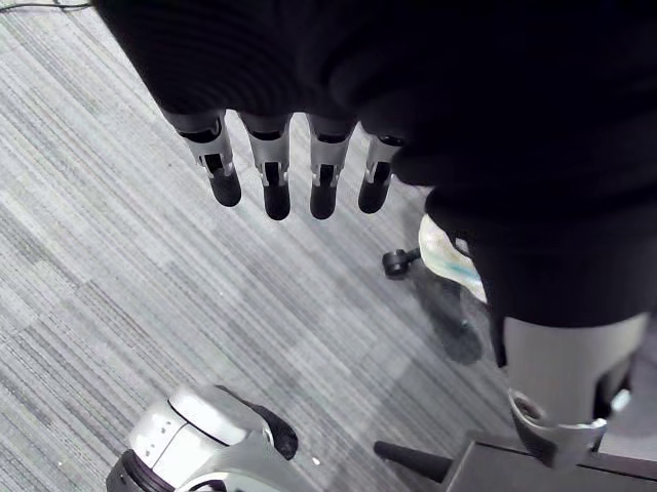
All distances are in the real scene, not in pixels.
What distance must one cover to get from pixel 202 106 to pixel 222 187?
0.083 metres

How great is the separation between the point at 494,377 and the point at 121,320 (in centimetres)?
85.1

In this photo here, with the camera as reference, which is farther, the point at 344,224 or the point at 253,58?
the point at 344,224

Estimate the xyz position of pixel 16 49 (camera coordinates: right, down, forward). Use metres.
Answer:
(-0.670, -0.437, 0.636)

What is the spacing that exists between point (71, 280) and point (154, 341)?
0.189 m

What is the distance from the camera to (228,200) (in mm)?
171

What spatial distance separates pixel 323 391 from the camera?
2.156 feet

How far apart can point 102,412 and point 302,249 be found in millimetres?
474

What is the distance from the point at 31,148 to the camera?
607 mm

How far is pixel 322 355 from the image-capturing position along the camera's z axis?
675 mm

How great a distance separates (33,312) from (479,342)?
3.121 ft

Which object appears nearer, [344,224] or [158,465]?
[158,465]

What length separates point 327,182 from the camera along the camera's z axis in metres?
0.163

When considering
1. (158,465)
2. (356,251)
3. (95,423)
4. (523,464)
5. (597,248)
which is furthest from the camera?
(356,251)

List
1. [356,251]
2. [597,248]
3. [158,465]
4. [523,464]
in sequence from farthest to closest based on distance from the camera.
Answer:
1. [356,251]
2. [523,464]
3. [158,465]
4. [597,248]

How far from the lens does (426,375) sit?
735 mm

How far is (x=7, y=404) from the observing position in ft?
1.693

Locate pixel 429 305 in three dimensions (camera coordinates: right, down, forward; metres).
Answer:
(0.235, 0.123, 0.782)

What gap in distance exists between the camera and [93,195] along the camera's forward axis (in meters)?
0.621

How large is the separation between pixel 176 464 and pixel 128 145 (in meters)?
0.662

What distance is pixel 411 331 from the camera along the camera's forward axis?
0.750 m

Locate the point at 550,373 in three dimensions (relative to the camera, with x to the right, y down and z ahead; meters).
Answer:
(0.043, 0.024, 0.063)

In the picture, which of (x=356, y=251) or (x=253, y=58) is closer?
(x=253, y=58)
